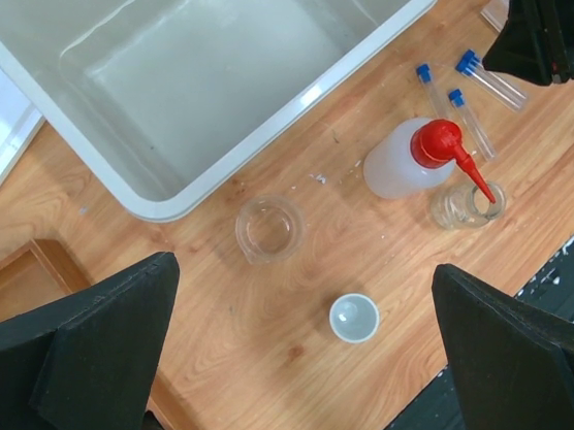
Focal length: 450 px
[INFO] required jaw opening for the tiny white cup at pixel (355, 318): 46 millimetres
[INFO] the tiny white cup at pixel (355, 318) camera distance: 418 millimetres
